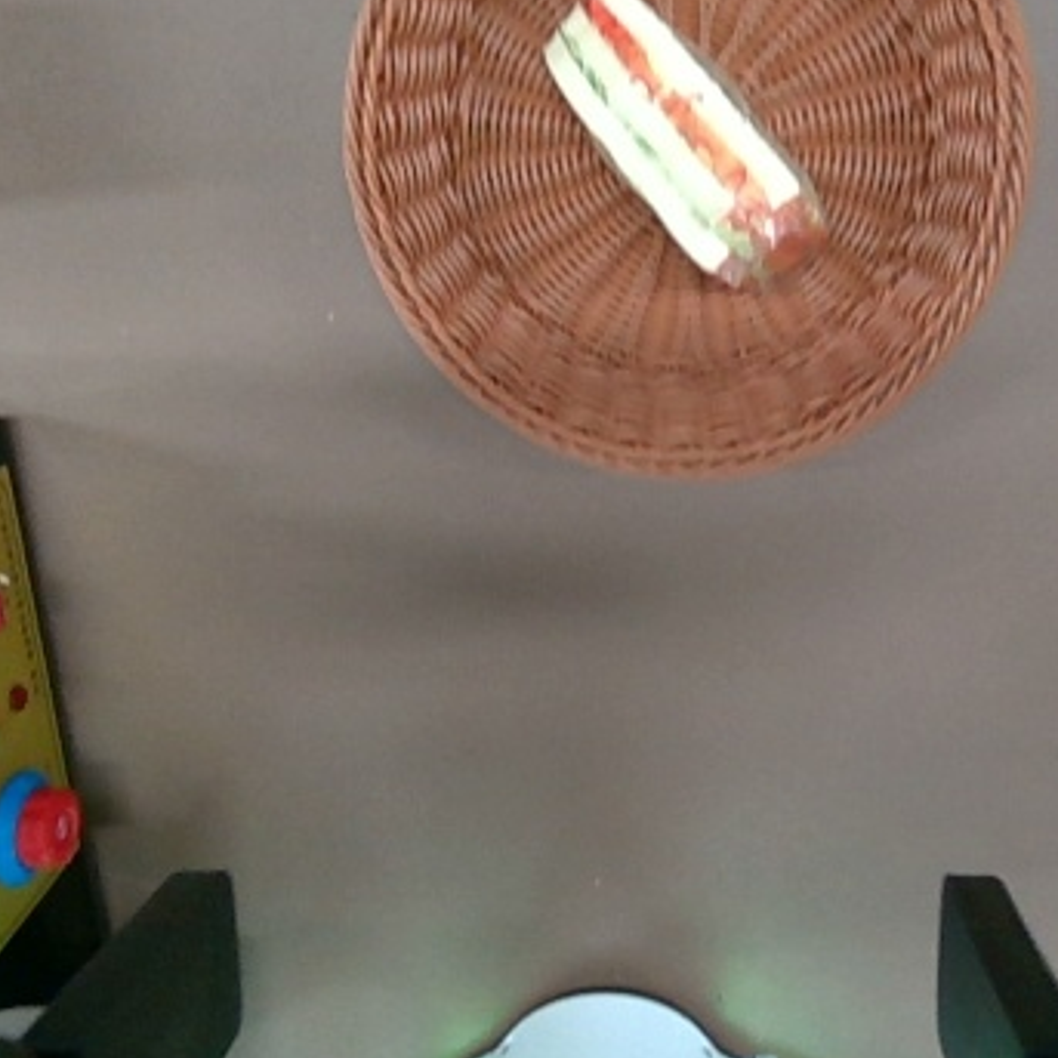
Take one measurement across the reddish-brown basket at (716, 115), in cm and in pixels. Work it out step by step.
Real span ≈ 29.0 cm
Endpoints: (347, 115), (1031, 115)
Apparent span = 1031 − 347 = 684 px
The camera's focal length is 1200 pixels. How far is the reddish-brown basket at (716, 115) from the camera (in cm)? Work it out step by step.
Depth = focal length × real span ÷ apparent span = 1200 × 29.0 ÷ 684 = 50.9 cm
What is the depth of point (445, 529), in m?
0.631
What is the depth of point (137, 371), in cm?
60.3
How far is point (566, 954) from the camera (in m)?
0.727
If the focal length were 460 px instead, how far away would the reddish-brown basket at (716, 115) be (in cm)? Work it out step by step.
Depth = focal length × real span ÷ apparent span = 460 × 29.0 ÷ 684 = 19.5 cm
